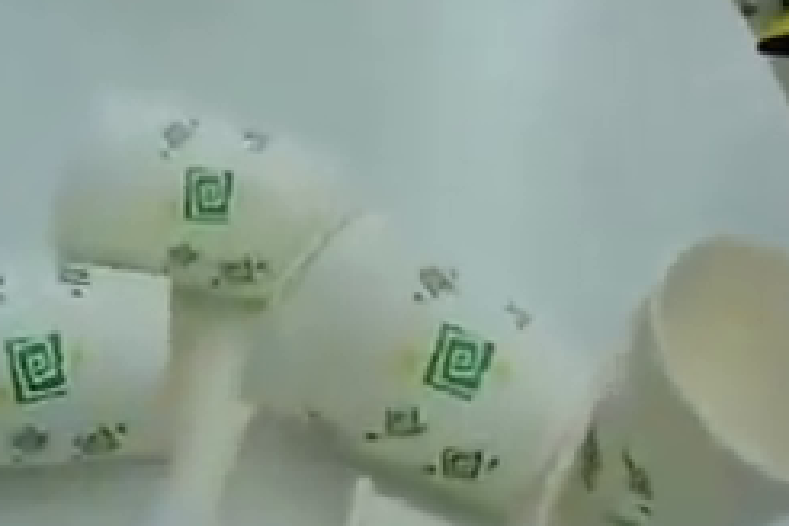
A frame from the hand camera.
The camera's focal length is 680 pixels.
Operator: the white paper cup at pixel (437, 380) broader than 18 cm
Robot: no
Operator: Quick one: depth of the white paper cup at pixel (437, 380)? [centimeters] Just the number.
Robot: 17.1
